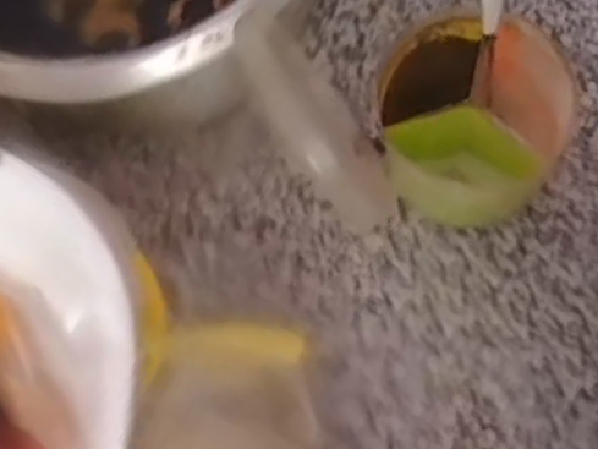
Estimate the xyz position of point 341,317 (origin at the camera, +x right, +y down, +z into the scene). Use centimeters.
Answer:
(2.7, 5.7, 56.6)

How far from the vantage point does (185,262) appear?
0.598 m

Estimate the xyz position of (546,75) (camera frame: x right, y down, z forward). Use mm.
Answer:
(149, -90, 533)

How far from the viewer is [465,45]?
557 mm

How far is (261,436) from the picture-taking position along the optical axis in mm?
554

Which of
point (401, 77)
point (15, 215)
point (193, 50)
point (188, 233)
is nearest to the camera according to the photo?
point (15, 215)

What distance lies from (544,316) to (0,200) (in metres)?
0.338

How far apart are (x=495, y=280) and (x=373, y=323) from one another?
0.273 feet

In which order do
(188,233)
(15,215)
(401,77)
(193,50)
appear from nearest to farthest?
(15,215) < (193,50) < (401,77) < (188,233)

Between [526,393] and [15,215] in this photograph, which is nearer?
[15,215]

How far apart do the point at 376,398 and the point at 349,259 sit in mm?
89

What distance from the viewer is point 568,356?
55.3cm

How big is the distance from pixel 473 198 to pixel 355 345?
119mm

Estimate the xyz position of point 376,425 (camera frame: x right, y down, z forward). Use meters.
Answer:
(0.047, 0.121, 0.555)

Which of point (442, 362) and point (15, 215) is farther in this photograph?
point (442, 362)

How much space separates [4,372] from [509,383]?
0.998 ft

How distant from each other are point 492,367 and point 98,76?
287 mm

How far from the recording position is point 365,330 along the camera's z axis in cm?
56.5

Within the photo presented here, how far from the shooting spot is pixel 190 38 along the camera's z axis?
1.515 ft

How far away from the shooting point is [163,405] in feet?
1.811

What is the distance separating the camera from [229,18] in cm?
45.8

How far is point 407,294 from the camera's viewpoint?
57.3 cm
